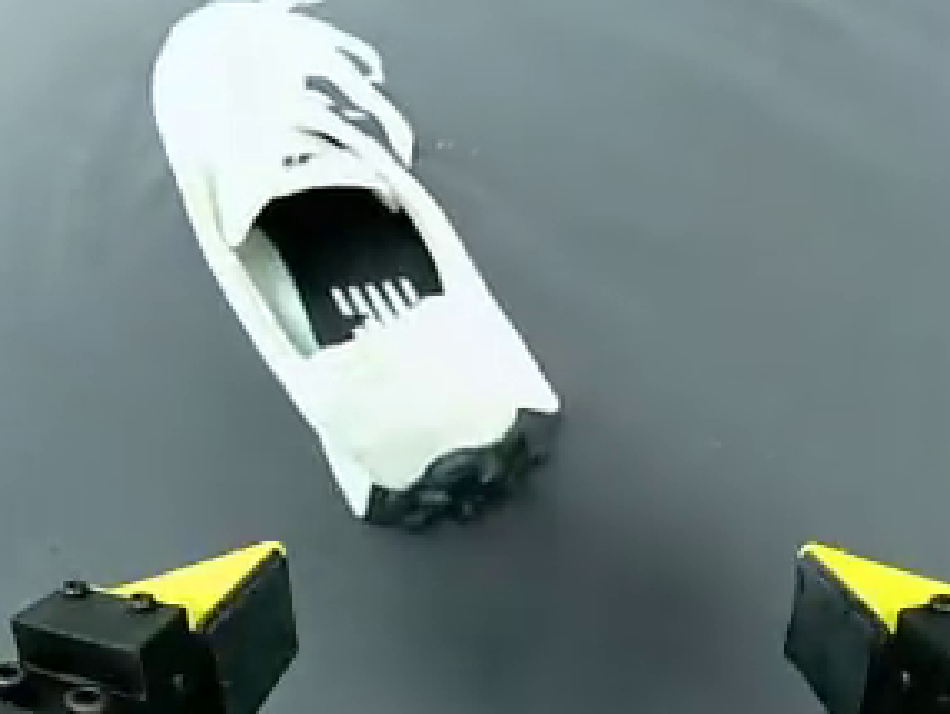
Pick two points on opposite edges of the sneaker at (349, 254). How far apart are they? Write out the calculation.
True span ≈ 7.5 cm
Edge pixels: (237, 313), (441, 207)
Span in pixels = √((441 − 237)² + (313 − 207)²) = 230 px
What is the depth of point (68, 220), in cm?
33.4
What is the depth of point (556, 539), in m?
0.259
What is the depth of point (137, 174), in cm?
34.4
